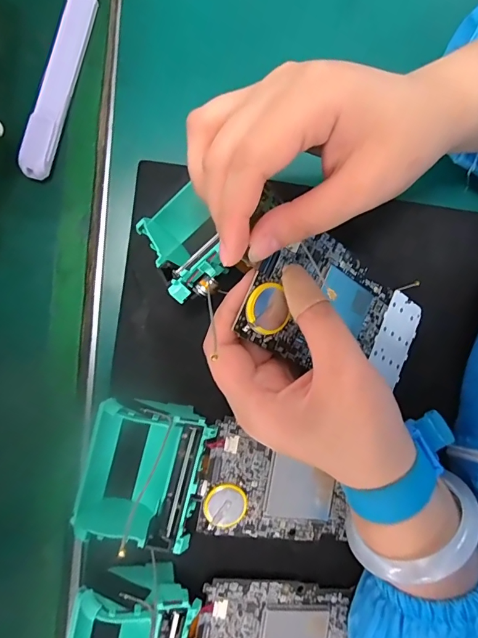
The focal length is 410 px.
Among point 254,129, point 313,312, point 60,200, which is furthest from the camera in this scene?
point 60,200

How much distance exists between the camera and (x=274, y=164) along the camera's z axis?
152 mm

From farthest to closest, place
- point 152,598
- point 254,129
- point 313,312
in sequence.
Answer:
point 152,598
point 313,312
point 254,129

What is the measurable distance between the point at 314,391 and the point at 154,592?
5.61 inches

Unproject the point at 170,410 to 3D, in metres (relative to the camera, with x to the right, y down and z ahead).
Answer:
(-0.037, 0.050, 0.229)

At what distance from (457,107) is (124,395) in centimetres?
22.7

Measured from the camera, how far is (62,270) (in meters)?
0.242

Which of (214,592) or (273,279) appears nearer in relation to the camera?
(273,279)

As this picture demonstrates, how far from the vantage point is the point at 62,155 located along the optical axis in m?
0.239

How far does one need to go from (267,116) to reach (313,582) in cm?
25.4

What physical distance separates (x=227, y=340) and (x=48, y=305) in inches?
4.69

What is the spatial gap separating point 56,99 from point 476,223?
27.2 centimetres

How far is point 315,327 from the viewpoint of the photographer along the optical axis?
18.1 cm

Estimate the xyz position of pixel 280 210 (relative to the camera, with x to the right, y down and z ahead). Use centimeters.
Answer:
(1.8, -4.6, 17.0)

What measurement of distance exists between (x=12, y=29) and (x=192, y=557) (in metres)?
0.326

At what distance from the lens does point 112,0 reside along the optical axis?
0.827ft

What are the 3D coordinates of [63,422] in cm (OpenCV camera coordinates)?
(-9.9, 5.8, 23.9)

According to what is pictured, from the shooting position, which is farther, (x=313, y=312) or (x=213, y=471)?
(x=213, y=471)

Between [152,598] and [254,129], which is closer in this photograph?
[254,129]

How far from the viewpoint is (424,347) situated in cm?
26.0

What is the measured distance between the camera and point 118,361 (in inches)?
9.79

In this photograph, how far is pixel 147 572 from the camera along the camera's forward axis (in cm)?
23.5

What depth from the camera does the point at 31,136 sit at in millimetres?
231
